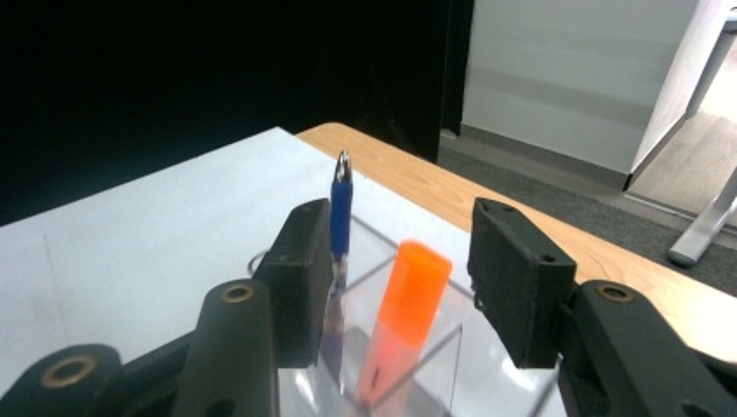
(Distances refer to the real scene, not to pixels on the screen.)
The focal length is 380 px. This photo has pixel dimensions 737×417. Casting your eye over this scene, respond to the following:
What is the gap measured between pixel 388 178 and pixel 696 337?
0.313 metres

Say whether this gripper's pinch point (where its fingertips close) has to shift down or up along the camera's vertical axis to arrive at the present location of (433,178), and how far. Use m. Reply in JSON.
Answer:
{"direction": "up", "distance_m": 0.042}

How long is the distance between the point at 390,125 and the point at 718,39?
1.528 metres

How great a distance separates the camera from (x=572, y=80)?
1.421m

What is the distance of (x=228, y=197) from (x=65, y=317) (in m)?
0.177

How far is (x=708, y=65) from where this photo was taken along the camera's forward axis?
170.9cm

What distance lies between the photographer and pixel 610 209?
1.385m

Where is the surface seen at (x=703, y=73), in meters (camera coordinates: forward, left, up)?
(1.724, -1.539, 0.616)

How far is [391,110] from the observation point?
1.323m

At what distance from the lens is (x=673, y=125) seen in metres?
1.707

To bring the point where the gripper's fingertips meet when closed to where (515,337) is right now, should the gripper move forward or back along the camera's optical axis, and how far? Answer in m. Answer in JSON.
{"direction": "back", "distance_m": 0.033}

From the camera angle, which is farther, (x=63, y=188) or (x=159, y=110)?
(x=159, y=110)

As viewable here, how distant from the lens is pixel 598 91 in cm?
136.9

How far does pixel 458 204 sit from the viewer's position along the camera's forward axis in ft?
1.345

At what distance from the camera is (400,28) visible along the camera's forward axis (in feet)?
3.791

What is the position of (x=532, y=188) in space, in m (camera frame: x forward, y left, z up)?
(1.529, -0.669, 0.078)

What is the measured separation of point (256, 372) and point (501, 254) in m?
0.058

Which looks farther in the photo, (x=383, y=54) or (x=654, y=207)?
(x=654, y=207)

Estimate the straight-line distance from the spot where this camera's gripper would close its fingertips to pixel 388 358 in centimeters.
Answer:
7.3

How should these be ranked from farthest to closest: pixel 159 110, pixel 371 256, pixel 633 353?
pixel 159 110
pixel 371 256
pixel 633 353

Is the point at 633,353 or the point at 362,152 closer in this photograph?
the point at 633,353

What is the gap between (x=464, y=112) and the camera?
186.3 centimetres

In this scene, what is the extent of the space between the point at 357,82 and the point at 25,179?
0.826 metres

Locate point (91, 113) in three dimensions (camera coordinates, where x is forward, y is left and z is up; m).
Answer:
(0.656, 0.484, 0.165)

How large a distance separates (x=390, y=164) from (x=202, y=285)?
10.71 inches

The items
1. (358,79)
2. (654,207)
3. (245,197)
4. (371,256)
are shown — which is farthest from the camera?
(654,207)

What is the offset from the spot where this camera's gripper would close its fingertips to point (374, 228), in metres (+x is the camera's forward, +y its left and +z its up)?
(0.242, 0.002, -0.013)
